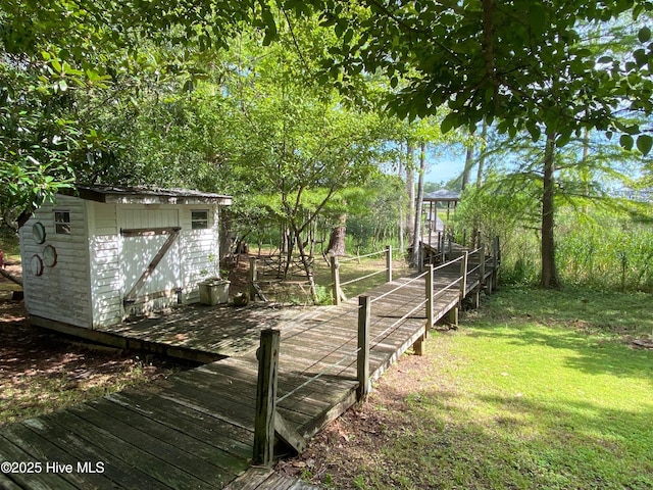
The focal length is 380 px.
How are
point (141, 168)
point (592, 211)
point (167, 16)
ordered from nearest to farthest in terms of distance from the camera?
point (167, 16) → point (141, 168) → point (592, 211)

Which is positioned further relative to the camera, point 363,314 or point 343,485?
point 363,314

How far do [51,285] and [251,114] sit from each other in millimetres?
4710

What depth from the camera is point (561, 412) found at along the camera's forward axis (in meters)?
4.00

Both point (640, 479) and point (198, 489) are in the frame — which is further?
point (640, 479)

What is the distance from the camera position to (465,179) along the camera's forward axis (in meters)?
20.1

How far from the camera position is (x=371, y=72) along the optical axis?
3047mm

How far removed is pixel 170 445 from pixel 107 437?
20.4 inches

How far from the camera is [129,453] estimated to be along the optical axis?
257 cm

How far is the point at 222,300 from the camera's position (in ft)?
25.3

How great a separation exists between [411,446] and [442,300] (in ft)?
13.8

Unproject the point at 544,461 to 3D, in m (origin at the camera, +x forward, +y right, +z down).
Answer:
(3.11, 1.79, 1.78)

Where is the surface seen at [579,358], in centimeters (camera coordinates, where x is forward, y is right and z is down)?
(562, 374, 169)

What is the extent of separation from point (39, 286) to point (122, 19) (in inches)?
208

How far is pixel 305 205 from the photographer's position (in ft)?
32.7

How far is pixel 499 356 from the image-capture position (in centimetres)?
573

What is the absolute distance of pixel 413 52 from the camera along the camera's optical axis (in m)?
2.72

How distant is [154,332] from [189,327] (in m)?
0.52

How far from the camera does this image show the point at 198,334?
577 cm

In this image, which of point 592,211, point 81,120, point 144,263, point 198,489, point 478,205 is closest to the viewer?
point 198,489

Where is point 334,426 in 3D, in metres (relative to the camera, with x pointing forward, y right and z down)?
(3.45, 0.07, 1.64)

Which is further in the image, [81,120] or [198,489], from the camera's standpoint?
[81,120]

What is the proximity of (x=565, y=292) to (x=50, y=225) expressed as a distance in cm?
1180
